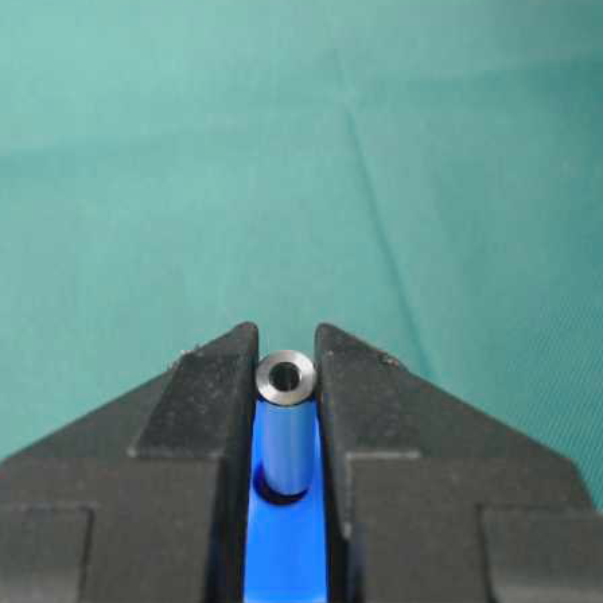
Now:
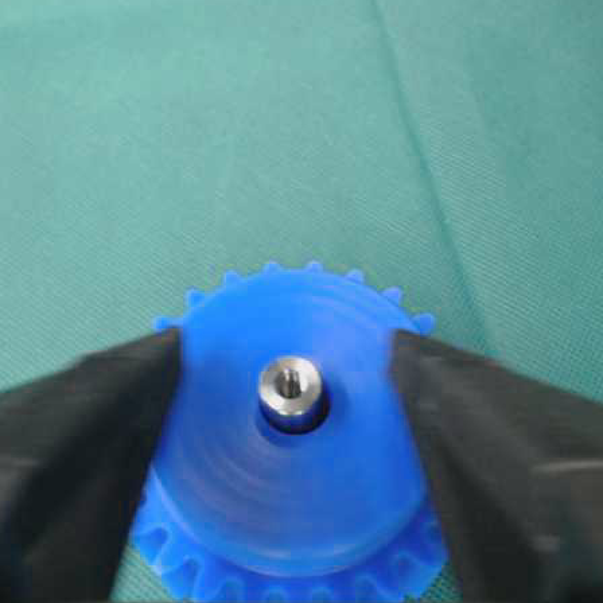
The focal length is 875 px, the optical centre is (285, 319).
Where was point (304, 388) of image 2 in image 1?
moved
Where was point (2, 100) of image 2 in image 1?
[33, 214]
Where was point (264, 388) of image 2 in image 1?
moved
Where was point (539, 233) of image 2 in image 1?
[491, 330]
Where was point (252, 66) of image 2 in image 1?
[247, 185]
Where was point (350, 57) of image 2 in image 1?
[332, 176]
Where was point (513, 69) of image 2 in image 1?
[471, 187]
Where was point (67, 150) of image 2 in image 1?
[89, 258]
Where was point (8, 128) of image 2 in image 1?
[38, 239]
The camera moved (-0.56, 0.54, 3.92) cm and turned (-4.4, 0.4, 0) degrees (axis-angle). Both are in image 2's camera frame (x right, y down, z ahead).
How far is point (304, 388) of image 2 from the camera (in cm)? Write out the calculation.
Match in image 1: it moved, so can't triangulate
Depth by eye ≈ 16.4 cm
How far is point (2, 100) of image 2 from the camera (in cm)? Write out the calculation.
Match in image 1: (33, 214)
Lens distortion: small
Without the rotation = (33, 214) rotated by (4.4, -0.4, 0) degrees = (23, 145)
Disparity in y = 145 - 100 = 45 px
Pixels from centre = 145 - 319 = -174 px
Depth = (focal length * move down - pixels from centre * move ahead) / disparity = (875 * 0.54 - (-174) * 3.92) / 45 = (472.5 - (-682.08)) / 45 = 1154.58 / 45 = 25.7 cm
